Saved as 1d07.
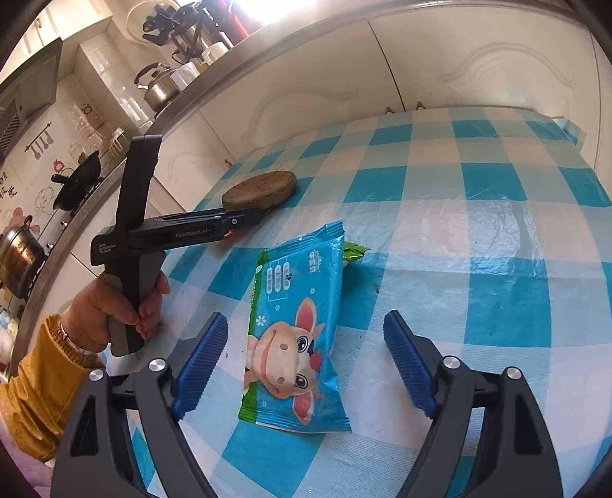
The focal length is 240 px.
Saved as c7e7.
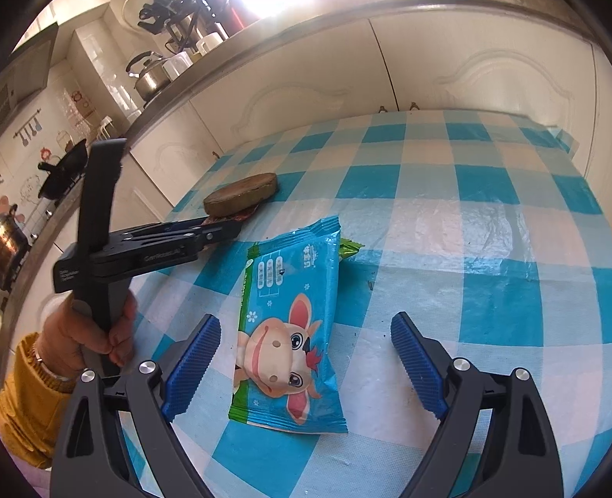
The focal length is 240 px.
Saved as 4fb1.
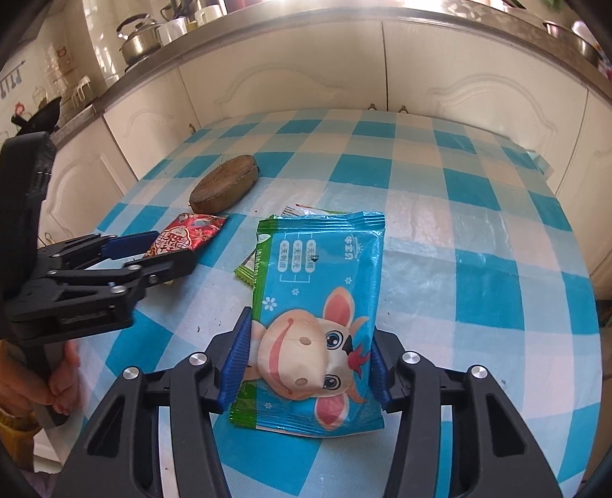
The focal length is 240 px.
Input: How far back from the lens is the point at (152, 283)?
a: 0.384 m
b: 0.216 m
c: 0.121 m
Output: c
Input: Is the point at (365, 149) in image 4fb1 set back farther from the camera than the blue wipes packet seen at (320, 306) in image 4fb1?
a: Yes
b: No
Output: a
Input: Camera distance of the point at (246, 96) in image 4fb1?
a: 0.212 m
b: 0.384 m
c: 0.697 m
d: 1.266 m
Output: b
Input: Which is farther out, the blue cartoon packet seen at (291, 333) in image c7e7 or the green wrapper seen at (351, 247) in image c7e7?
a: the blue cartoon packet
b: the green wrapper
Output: b
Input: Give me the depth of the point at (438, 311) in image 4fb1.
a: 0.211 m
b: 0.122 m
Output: b
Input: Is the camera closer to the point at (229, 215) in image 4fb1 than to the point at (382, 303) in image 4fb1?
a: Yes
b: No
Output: b
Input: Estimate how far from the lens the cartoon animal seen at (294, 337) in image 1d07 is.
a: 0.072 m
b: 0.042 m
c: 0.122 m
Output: c
